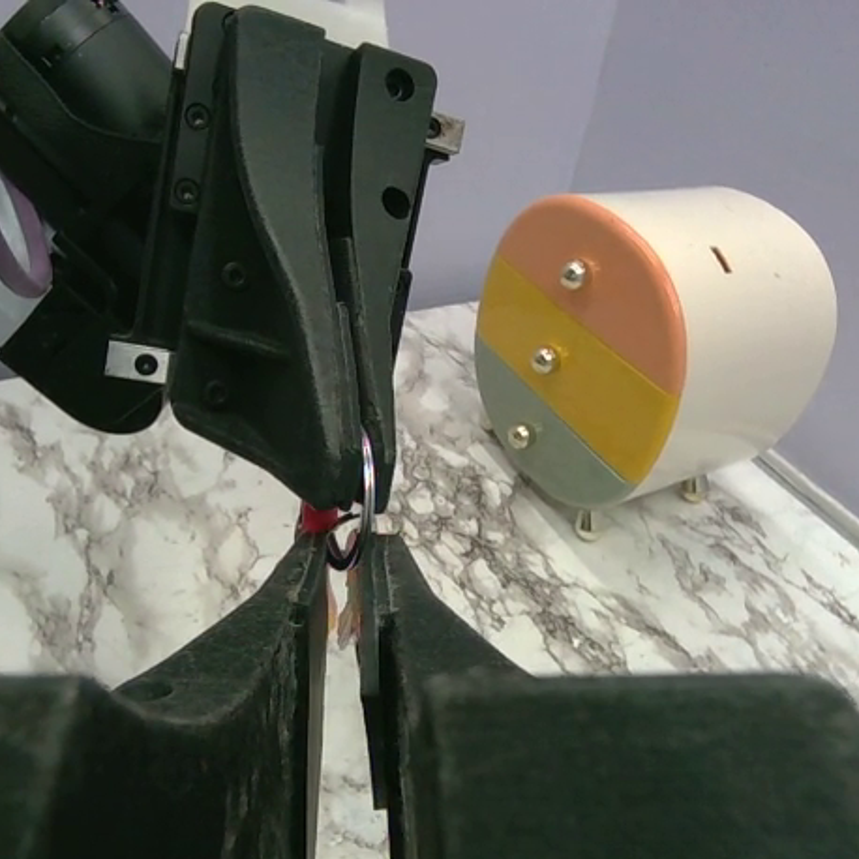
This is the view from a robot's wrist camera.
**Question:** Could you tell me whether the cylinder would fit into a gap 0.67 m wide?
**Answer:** yep

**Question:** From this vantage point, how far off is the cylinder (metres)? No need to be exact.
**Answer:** 0.49

